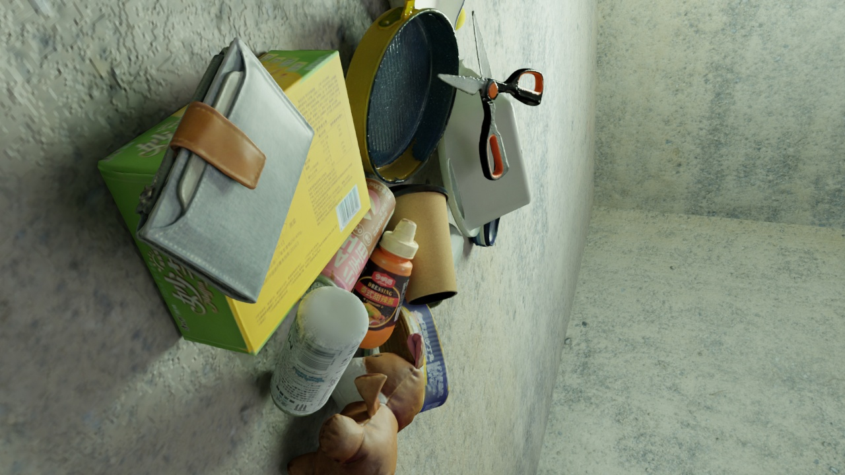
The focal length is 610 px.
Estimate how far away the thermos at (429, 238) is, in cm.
72.3
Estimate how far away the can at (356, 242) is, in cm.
62.8
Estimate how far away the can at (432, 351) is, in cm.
77.1
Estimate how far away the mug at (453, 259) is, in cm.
81.7
